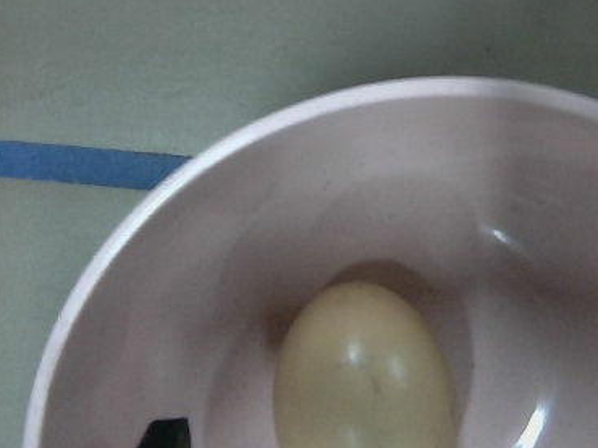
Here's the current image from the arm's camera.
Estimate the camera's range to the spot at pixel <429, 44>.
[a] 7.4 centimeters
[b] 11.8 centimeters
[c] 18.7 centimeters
c
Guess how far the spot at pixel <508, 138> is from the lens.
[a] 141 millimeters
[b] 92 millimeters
a
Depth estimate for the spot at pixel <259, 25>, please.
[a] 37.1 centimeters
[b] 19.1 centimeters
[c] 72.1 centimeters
b
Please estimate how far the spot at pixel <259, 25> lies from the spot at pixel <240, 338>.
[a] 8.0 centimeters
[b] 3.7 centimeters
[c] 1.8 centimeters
a
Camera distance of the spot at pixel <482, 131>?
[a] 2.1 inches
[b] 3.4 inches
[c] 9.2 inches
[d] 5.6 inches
d
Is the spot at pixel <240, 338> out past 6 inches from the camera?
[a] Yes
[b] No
a
